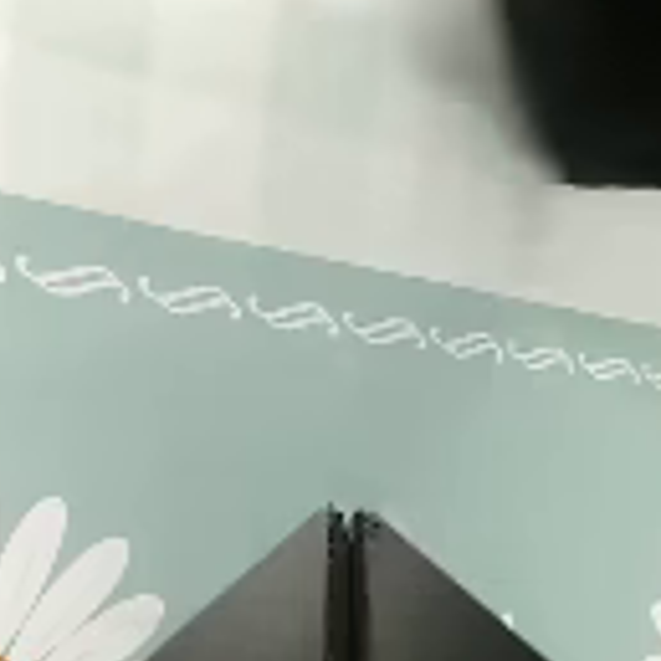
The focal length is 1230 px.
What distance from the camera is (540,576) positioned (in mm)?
421

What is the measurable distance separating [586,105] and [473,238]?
61 millimetres

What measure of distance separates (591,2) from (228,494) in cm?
19.9

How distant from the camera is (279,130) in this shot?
0.37m

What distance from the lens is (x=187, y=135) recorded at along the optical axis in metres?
0.35

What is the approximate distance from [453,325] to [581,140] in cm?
8.4

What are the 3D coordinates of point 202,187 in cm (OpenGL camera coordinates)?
(-3.6, 4.1, -35.2)

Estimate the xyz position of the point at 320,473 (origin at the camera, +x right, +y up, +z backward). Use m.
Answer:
(-0.003, -0.043, -0.370)

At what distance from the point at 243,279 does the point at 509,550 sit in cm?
13.6

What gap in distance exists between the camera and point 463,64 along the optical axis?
1.362 ft

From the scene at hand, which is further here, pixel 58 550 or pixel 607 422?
pixel 607 422

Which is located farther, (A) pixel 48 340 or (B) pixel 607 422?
(B) pixel 607 422

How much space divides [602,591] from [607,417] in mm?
63

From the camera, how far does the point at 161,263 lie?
1.126 feet

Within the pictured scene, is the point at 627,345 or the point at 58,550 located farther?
the point at 627,345

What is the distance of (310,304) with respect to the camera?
372 mm

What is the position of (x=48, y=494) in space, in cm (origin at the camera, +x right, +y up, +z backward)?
(-7.3, -4.2, -32.0)

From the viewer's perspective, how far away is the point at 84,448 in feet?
1.07

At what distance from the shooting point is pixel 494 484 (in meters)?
0.41

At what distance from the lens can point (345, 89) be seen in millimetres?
385

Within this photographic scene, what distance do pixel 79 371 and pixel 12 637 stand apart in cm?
7.0
